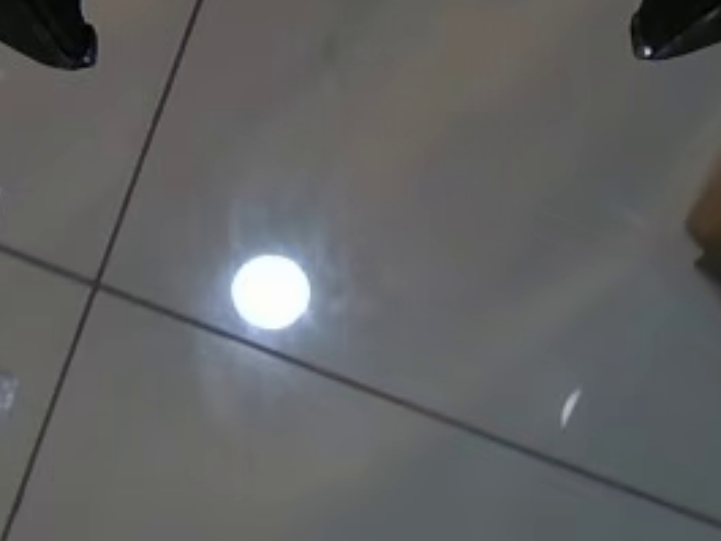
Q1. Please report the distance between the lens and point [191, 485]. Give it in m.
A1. 0.743 m or so.

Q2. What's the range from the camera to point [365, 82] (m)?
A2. 0.673 m.

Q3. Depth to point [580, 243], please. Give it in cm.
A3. About 70.2 cm.

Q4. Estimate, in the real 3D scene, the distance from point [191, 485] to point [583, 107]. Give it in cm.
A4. Just about 36.2 cm.

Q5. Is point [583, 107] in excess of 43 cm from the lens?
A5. Yes.

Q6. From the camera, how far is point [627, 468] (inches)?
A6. Estimated at 29.2 in.

